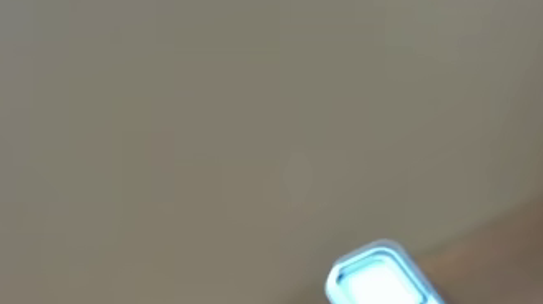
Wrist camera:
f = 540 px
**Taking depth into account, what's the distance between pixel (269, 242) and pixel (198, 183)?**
4.5 inches

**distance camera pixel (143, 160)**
19.7 inches

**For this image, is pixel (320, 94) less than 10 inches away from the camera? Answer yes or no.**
no

